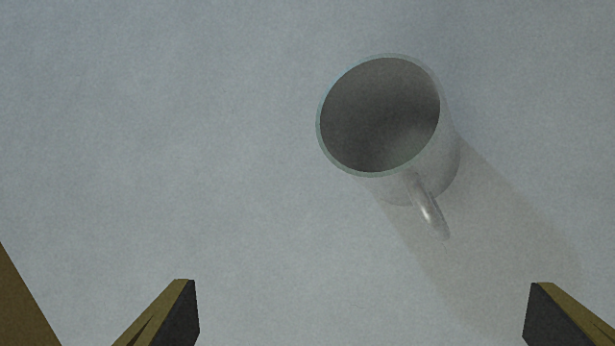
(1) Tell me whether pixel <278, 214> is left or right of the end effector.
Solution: left
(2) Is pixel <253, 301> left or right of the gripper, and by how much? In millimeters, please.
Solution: left 64 mm
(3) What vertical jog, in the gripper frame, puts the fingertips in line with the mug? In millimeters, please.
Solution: up 4 mm
